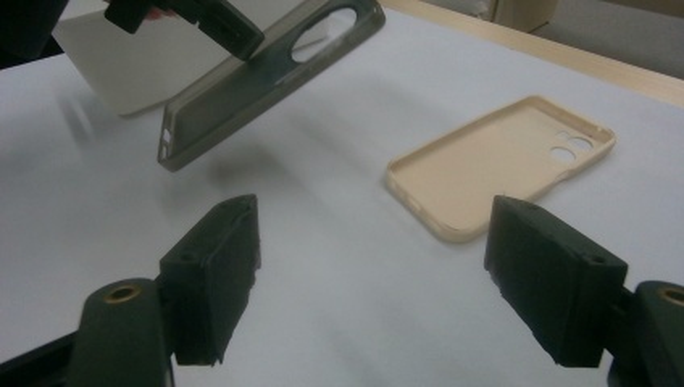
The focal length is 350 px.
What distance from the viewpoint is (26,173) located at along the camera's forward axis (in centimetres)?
29.4

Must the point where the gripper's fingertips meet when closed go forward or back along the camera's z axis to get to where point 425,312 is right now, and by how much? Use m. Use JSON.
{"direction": "forward", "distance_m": 0.079}

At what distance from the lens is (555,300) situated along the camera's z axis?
0.07 metres

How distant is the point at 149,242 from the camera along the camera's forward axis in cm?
23.5

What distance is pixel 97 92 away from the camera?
1.050ft

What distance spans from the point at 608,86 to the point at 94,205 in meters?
0.46

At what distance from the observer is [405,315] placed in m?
0.19

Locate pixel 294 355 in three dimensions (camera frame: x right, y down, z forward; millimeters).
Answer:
(-24, 84, 180)

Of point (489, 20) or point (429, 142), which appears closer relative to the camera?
point (429, 142)

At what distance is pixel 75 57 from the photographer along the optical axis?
0.967 feet

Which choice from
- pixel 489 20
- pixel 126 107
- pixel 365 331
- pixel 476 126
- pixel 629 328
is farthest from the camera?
pixel 489 20

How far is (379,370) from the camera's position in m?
0.17

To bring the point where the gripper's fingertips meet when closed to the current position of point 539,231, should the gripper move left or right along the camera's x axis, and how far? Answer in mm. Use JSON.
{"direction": "right", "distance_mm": 35}

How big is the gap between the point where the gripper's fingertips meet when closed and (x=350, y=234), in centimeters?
11.9

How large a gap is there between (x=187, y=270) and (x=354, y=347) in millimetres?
137

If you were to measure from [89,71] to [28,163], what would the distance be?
0.315ft

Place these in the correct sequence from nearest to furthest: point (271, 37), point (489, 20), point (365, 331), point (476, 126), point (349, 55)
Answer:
point (365, 331) < point (271, 37) < point (476, 126) < point (349, 55) < point (489, 20)

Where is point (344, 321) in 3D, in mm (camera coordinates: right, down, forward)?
(2, 70, 190)

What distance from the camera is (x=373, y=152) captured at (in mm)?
283

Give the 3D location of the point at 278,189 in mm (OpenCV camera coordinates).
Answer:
(-47, -3, 262)

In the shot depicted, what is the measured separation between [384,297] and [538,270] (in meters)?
0.13

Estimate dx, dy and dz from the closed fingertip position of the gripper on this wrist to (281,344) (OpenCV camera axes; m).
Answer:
(-0.040, 0.073, 0.072)

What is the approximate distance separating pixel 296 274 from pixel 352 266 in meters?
0.03

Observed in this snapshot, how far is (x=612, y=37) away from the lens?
6.023 ft

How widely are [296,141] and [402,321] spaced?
174 millimetres

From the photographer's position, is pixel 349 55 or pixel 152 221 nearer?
pixel 152 221

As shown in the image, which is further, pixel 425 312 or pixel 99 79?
pixel 99 79
